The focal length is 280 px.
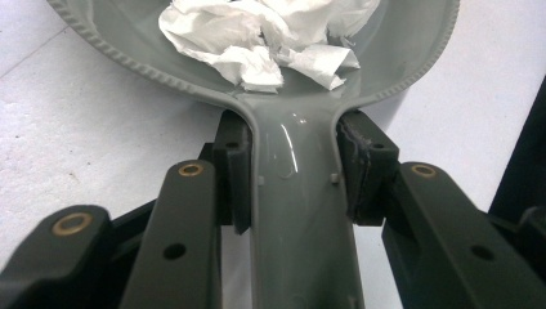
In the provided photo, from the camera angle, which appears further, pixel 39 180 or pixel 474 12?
pixel 474 12

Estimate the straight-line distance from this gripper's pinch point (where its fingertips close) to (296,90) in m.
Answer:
0.021

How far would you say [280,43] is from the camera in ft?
0.348

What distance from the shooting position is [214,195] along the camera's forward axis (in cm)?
6.3

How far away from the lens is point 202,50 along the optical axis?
0.107 meters

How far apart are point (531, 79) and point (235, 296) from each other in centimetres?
20.2

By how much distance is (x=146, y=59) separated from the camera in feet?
0.296

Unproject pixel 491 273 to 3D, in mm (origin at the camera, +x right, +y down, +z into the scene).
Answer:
(36, 19, 45)

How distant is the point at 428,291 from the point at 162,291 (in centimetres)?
5.0

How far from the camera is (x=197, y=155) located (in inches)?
4.36

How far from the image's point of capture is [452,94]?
5.81 inches

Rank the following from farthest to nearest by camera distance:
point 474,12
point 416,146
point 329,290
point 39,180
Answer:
point 474,12 > point 416,146 > point 39,180 > point 329,290

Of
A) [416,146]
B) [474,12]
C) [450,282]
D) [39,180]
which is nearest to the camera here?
[450,282]

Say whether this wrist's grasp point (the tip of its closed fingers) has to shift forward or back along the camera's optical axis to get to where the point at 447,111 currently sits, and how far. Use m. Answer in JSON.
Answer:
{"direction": "forward", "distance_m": 0.037}

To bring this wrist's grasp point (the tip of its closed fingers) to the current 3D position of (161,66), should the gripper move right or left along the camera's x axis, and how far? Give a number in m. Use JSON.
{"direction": "left", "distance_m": 0.042}

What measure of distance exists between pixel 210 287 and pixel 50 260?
25 millimetres

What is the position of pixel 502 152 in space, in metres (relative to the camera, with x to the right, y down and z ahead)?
(0.122, -0.001, 0.147)

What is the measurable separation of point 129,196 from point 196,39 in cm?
6.4

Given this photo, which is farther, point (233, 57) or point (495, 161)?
point (495, 161)

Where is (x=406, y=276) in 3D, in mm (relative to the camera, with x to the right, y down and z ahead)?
(32, 29, 66)

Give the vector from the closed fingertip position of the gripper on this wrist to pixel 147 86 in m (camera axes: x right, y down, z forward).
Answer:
(-0.055, -0.023, 0.005)

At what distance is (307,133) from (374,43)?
64 mm

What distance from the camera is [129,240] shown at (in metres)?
0.061

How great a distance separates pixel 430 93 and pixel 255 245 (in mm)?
124

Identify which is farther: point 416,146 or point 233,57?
point 416,146

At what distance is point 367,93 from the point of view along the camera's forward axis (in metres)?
0.095

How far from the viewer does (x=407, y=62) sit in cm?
10.4
